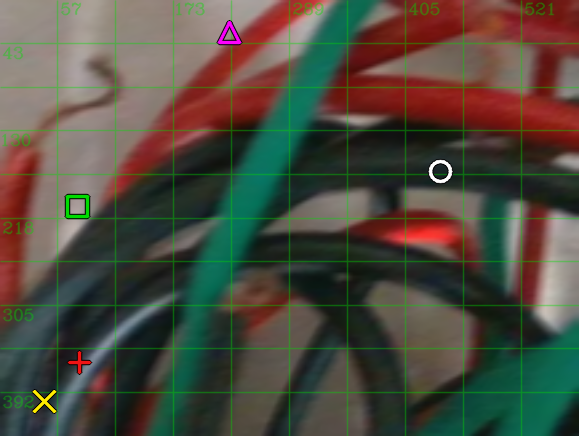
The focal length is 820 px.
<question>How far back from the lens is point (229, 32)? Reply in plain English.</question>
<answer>About 0.105 meters from the camera.</answer>
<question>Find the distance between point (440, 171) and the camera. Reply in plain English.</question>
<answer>I'd say 0.076 meters.</answer>
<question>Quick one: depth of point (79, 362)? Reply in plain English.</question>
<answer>Around 0.073 meters.</answer>
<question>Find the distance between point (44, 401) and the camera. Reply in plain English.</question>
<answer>Approximately 0.075 meters.</answer>
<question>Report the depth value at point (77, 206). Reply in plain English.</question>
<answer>It's about 0.097 meters away.</answer>
